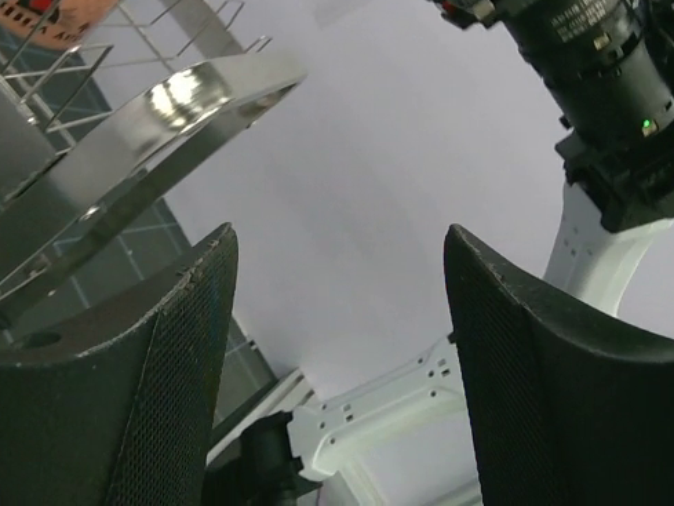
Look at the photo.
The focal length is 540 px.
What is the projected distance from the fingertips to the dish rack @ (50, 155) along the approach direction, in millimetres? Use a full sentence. The approach depth from the fingertips to the dish rack is about 42 mm.
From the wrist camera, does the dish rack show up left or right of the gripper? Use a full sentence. In this image, the dish rack sits on the gripper's left.
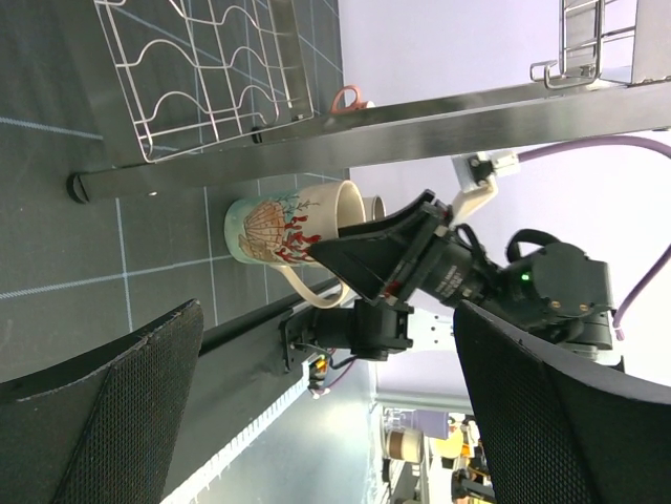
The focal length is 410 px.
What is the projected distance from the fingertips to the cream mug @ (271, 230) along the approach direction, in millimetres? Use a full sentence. The approach depth from the fingertips to the cream mug @ (271, 230) is about 211 mm.
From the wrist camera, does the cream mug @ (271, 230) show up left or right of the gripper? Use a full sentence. In this image, the cream mug @ (271, 230) sits on the gripper's left.
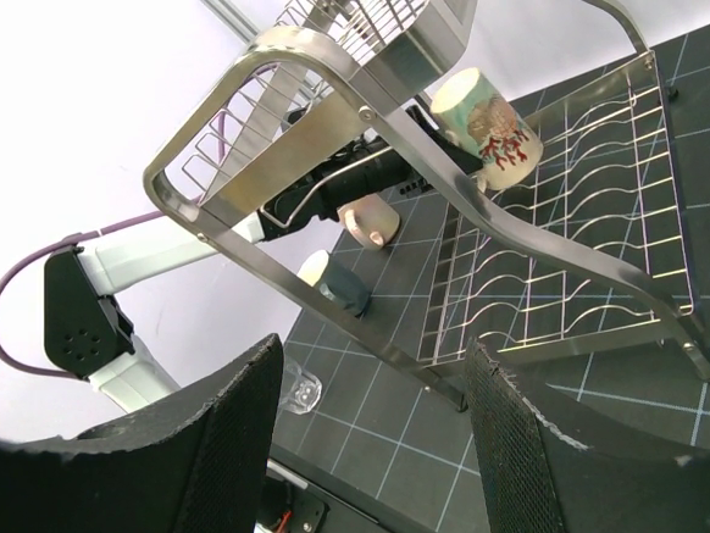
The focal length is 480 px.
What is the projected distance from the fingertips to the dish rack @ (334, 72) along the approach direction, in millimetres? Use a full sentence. The approach depth from the fingertips to the dish rack @ (334, 72) is about 149 mm.
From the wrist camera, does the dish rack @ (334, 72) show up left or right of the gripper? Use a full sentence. In this image, the dish rack @ (334, 72) sits on the gripper's left.
